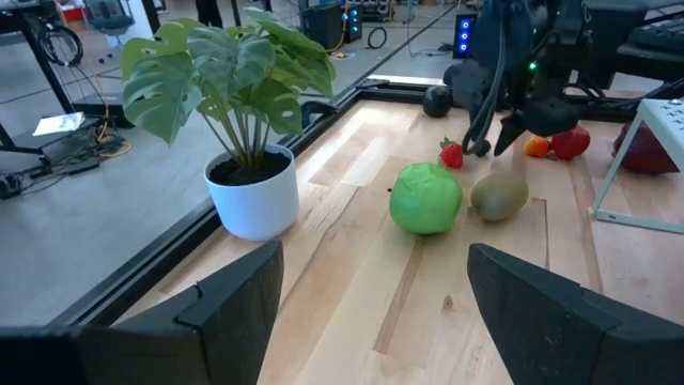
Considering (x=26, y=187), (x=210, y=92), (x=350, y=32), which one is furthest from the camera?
(x=350, y=32)

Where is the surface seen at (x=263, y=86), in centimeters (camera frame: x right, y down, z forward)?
(-7.0, -9.5, 29.8)

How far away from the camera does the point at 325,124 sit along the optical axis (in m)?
0.638

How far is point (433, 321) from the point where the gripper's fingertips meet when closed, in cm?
22.0

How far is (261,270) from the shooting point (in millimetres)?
85

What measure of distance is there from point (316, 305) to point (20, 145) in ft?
10.710

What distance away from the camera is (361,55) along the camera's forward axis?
444.6 cm

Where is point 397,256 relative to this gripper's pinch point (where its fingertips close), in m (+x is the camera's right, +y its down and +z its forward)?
(0.045, 0.044, 0.256)

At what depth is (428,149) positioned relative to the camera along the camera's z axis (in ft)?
1.819

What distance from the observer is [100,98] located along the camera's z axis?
3.050m

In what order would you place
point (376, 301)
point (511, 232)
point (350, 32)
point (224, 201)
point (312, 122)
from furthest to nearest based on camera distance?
point (350, 32) → point (312, 122) → point (511, 232) → point (224, 201) → point (376, 301)

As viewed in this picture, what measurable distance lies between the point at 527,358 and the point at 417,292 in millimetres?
255

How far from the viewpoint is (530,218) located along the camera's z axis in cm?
40.0

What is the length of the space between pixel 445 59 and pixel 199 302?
180.06 inches

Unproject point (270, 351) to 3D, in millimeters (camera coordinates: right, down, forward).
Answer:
(-61, 129, 286)

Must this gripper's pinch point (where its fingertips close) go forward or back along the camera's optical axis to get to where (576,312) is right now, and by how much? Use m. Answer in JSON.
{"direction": "back", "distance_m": 0.046}

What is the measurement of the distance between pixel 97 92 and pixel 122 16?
266.7 cm

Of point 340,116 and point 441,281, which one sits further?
point 340,116

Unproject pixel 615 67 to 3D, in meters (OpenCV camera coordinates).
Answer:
(0.624, -0.296, 0.790)

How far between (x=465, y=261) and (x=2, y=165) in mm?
3290

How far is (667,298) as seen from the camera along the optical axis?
0.302 metres

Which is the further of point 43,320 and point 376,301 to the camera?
point 43,320

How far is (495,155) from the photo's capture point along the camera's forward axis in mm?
506

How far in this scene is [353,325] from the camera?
0.301 m

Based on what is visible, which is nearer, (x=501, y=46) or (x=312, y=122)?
(x=501, y=46)

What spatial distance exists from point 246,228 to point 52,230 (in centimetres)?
211.5

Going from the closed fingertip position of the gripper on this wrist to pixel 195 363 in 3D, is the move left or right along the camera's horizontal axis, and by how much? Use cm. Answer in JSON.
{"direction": "left", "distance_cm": 3.5}
